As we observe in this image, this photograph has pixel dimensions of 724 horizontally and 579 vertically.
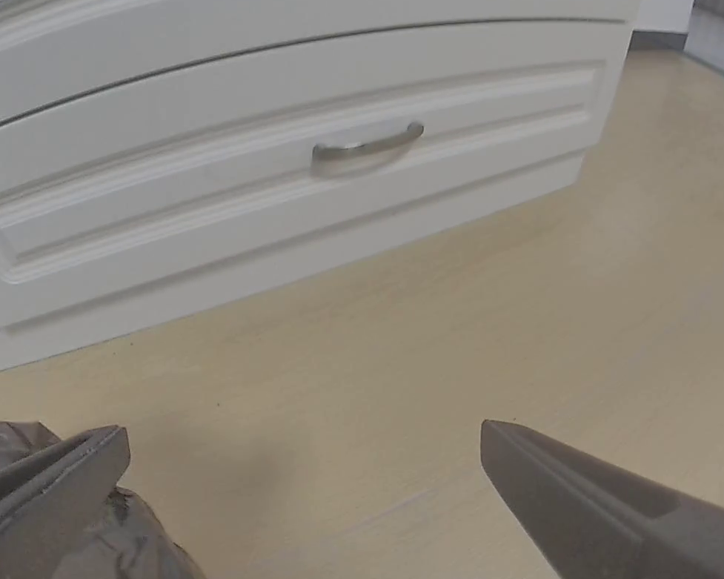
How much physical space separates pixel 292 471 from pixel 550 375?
26.1 centimetres

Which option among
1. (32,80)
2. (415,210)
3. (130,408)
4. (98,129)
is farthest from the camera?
(415,210)

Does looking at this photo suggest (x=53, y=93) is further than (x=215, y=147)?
No

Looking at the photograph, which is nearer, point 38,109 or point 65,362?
point 38,109

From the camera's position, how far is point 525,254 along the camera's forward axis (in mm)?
480

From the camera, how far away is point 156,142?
0.24m

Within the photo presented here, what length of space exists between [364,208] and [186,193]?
0.18 metres

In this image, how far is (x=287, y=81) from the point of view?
0.26 m

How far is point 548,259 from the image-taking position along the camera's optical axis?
477 mm

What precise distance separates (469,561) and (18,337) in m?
0.46

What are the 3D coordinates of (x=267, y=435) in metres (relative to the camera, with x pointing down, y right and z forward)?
(0.132, -0.081, 0.329)

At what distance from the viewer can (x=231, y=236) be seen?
33.6cm

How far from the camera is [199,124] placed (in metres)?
0.25

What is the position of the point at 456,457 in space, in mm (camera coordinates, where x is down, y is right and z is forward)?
(144, 84, 325)

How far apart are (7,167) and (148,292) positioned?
181mm

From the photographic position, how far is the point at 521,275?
1.502 ft

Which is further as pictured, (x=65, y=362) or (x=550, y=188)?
(x=550, y=188)

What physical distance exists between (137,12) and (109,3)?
19mm

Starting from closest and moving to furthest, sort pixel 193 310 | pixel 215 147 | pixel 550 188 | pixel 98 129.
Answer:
pixel 98 129 → pixel 215 147 → pixel 193 310 → pixel 550 188

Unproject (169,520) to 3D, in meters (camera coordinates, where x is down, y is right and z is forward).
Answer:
(0.199, -0.152, 0.274)

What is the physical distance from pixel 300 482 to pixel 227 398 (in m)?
0.10

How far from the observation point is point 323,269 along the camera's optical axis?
442 millimetres

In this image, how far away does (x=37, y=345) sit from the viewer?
1.057ft
